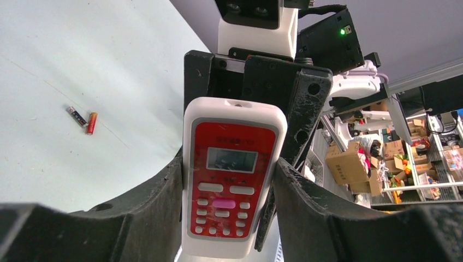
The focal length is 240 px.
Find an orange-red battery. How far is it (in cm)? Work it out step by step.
Pixel: (91, 123)
Endpoints: (89, 134), (94, 112)
Size in pixels = √((94 - 89)² + (134 - 112)²) = 23 px
Actual size ≈ 4.3 cm
Distance = focal length × actual size / size in pixels = 240 × 4.3 / 23 = 44.9 cm
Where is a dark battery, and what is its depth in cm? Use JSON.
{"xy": [77, 115], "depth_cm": 42.7}
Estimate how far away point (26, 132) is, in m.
0.371
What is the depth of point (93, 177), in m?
0.425
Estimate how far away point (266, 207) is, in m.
0.150
